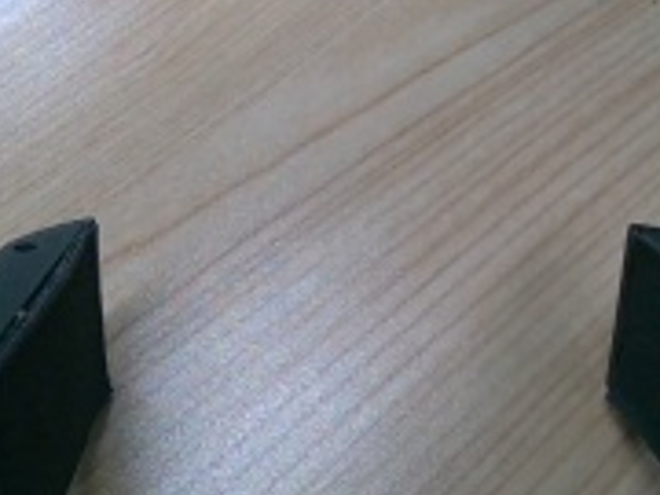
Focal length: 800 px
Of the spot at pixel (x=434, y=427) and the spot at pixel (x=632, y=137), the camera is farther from the spot at pixel (x=632, y=137).
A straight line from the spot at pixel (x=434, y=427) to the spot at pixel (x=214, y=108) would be 2.4 inches long.
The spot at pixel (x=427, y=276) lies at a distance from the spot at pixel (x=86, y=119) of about 2.3 inches.
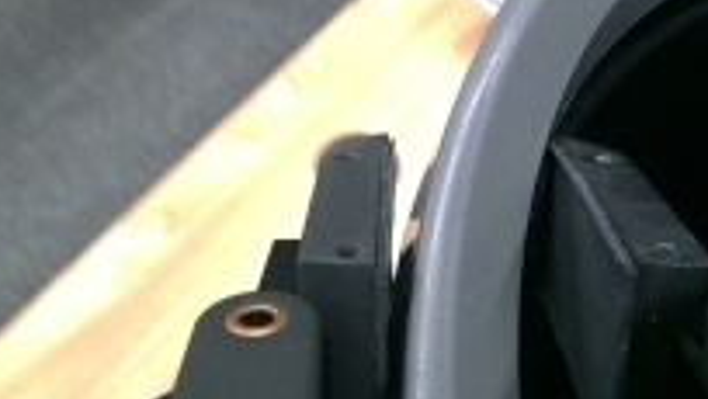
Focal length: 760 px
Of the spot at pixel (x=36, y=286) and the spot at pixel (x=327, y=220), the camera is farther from the spot at pixel (x=36, y=286).
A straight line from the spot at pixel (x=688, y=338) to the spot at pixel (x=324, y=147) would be 15.2 inches long.
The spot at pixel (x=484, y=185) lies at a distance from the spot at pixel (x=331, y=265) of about 0.9 inches.
